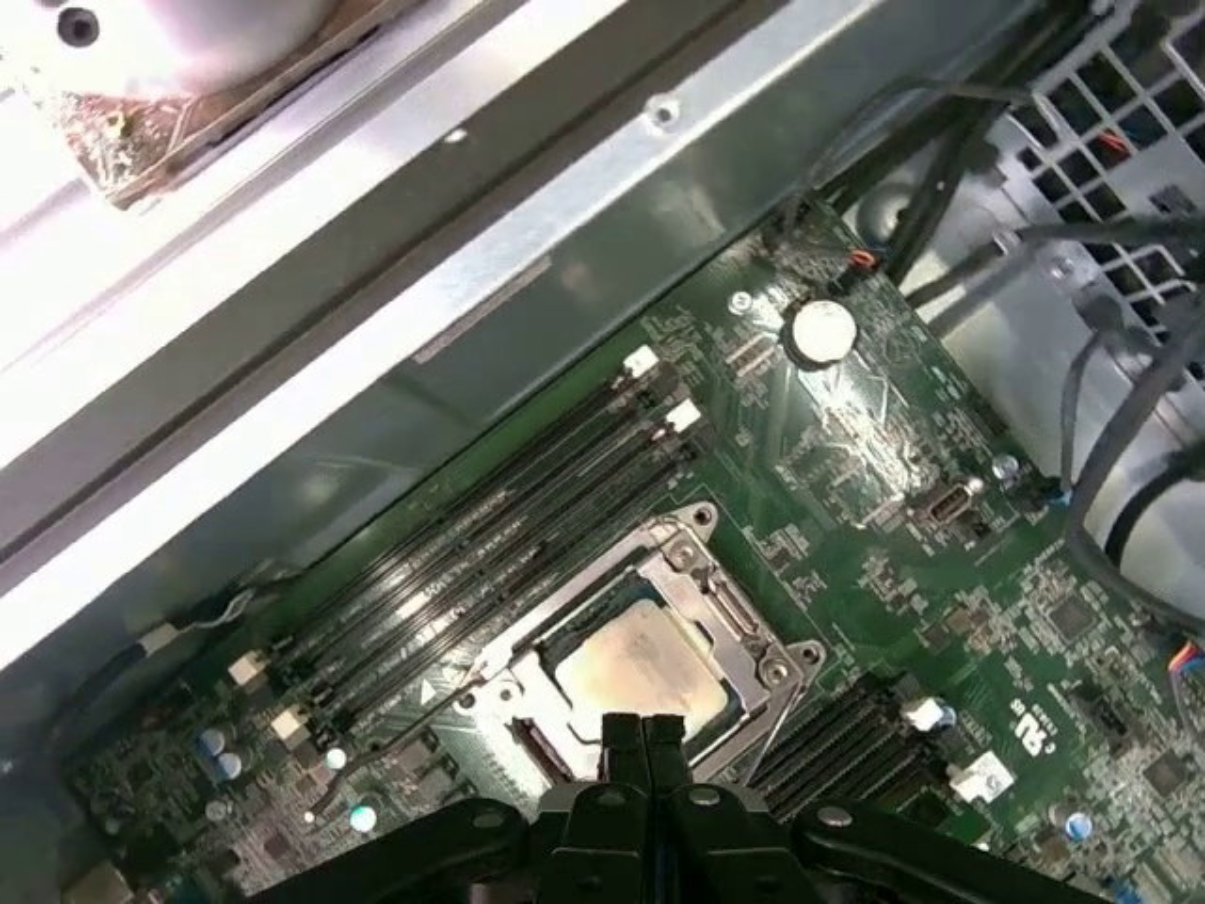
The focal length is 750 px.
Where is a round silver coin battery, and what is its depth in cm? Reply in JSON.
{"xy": [821, 330], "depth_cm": 23.5}
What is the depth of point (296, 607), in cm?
23.2
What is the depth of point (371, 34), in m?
0.264
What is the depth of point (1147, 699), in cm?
23.8
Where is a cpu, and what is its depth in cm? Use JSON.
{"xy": [637, 667], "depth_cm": 22.7}
